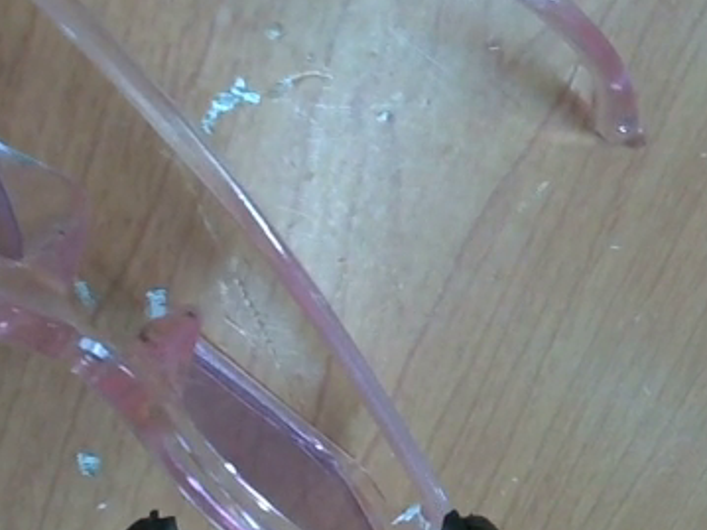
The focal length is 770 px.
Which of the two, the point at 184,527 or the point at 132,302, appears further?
the point at 184,527

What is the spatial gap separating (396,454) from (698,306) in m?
0.073

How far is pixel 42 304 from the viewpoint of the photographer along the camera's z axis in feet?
0.361

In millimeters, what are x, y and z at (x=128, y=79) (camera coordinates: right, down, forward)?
(-31, -25, 104)

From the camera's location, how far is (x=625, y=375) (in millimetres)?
169

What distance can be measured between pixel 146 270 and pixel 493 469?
0.089 metres

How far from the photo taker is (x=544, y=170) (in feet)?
0.453

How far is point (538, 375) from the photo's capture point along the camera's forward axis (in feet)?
0.519

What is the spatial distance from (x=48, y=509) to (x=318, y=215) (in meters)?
0.067

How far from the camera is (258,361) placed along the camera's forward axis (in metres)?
0.130

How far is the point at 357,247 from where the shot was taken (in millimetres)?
129

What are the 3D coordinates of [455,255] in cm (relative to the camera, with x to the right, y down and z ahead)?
(1.8, -0.2, 13.8)

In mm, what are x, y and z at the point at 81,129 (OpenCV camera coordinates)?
(-37, -19, 104)

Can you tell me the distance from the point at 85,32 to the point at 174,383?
0.184 ft

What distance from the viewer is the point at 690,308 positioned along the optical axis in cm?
16.8

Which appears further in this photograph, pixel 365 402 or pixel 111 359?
pixel 365 402

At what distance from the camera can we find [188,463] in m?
0.131

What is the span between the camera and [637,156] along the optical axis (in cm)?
14.5

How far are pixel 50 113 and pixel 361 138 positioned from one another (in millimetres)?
46

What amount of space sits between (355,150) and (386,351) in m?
0.039
